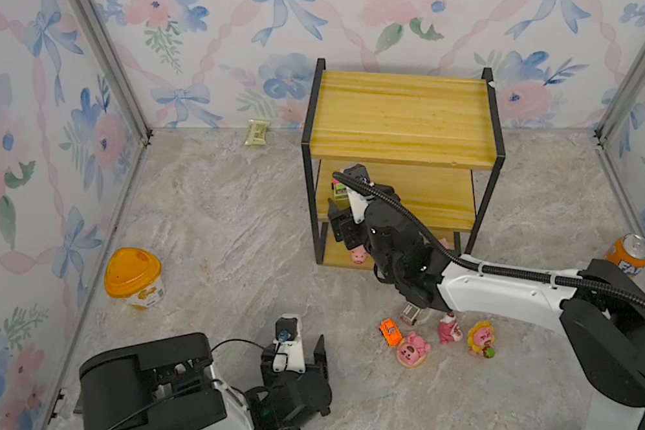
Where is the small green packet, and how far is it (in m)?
(256, 135), 1.199 m
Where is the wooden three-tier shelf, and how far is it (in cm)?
(438, 140), 74.6 cm
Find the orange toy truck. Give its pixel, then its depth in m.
(388, 329), 0.884 m
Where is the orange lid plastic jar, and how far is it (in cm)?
(132, 274), 85.4 cm
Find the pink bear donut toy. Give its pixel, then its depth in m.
(412, 353), 0.846 m
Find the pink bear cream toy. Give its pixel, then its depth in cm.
(449, 330), 86.2 cm
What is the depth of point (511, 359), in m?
0.875
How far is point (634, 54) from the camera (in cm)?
107.7
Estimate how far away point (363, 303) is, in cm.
94.1
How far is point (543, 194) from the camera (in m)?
1.105
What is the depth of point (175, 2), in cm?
99.5
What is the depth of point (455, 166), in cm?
71.2
